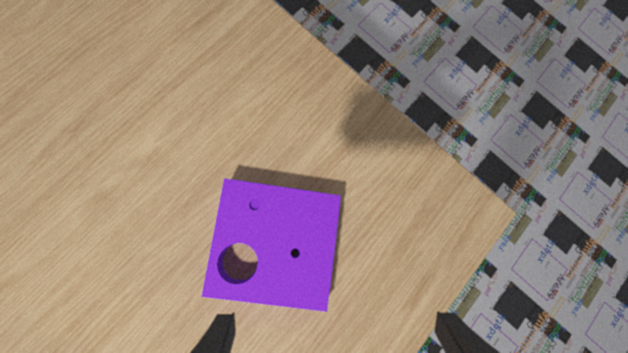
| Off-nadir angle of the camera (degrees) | 12 |
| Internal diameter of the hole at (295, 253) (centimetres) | 0.8 |
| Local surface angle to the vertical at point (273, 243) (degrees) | 90 |
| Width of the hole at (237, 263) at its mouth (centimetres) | 3.2 |
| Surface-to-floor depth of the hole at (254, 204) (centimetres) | 0.3 |
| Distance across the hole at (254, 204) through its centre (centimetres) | 0.9 |
